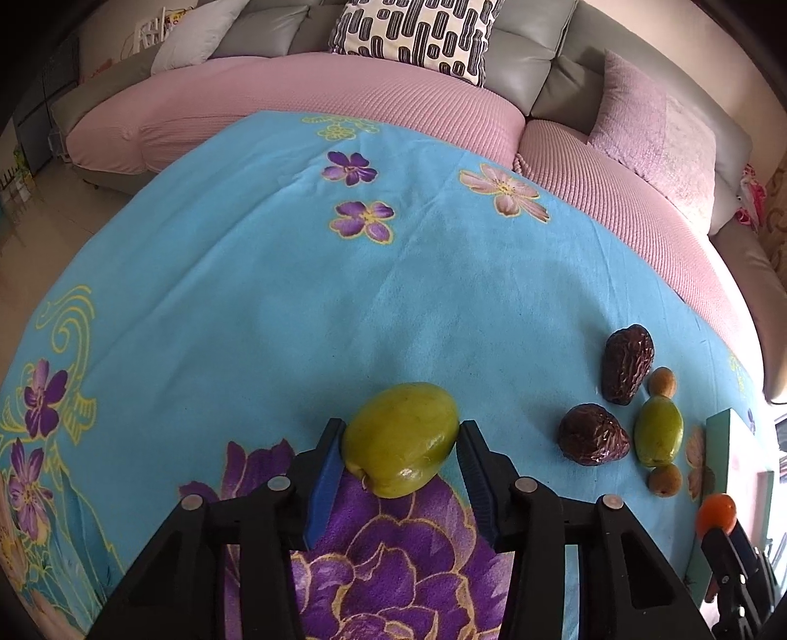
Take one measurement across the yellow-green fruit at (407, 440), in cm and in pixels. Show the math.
Actual size ≈ 3.7 cm
Opposite edges: (368, 401), (438, 471)
Size in the image = sqrt((438 - 368)^2 + (471 - 401)^2) = 99 px
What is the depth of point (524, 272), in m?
0.187
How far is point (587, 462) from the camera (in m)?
0.120
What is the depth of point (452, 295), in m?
0.166
